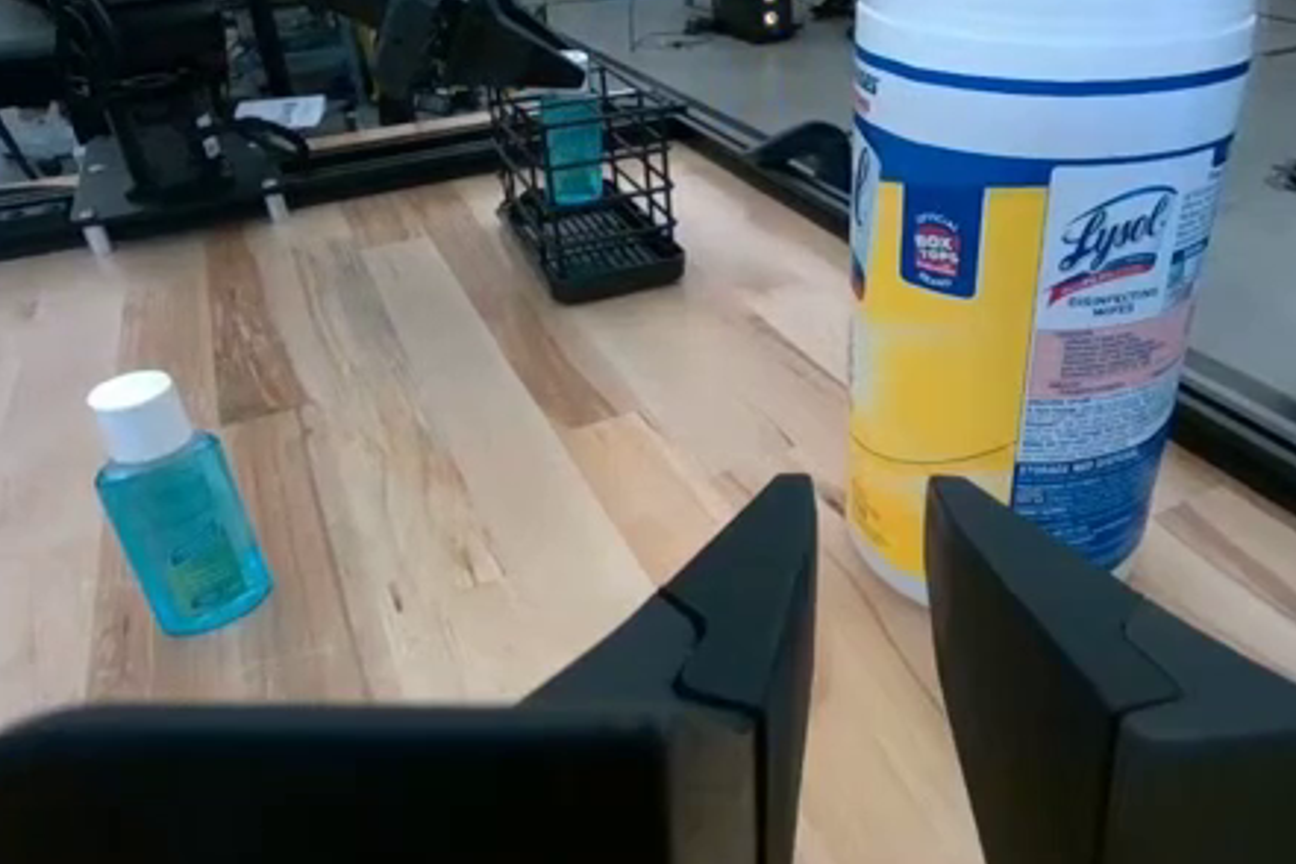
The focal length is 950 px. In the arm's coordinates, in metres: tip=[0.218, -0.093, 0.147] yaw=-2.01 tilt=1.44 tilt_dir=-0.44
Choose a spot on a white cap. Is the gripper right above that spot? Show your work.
White cap: pixel (139, 418)
Going straight down, the gripper lands: below the picture
Offset right in the picture ≈ -0.204 m
Offset up in the picture ≈ 0.152 m
Picture right, in the arm's axes = (cos(yaw), sin(yaw)) = (cos(-2.01), sin(-2.01)) = (-0.425, -0.905)
Picture up, in the arm's axes = (-sin(yaw), cos(yaw)) = (0.905, -0.425)
Move = offset right · picture right + offset up · picture up = -0.204 · (-0.425, -0.905) + 0.152 · (0.905, -0.425) = (0.224, 0.120) m
Target = tip + move = (0.218, -0.093) + (0.224, 0.120) = (0.442, 0.027) m
Distance to move = √(0.224² + 0.120²) = 0.254 m
Lined up (within 0.02 m)? 0.254 ≥ 0.02, so no
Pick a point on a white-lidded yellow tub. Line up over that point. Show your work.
White-lidded yellow tub: pixel (1050, 230)
Going straight down, the gripper lands: below the picture
Offset right in the picture ≈ 0.059 m
Offset up in the picture ≈ 0.143 m
Picture right, in the arm's axes = (cos(yaw), sin(yaw)) = (cos(-2.01), sin(-2.01)) = (-0.425, -0.905)
Picture up, in the arm's axes = (-sin(yaw), cos(yaw)) = (0.905, -0.425)
Move = offset right · picture right + offset up · picture up = 0.059 · (-0.425, -0.905) + 0.143 · (0.905, -0.425) = (0.104, -0.114) m
Target = tip + move = (0.218, -0.093) + (0.104, -0.114) = (0.322, -0.207) m
Distance to move = √(0.104² + (-0.114)²) = 0.154 m
Lined up before the move (within 0.02 m)? 0.154 ≥ 0.02, so no
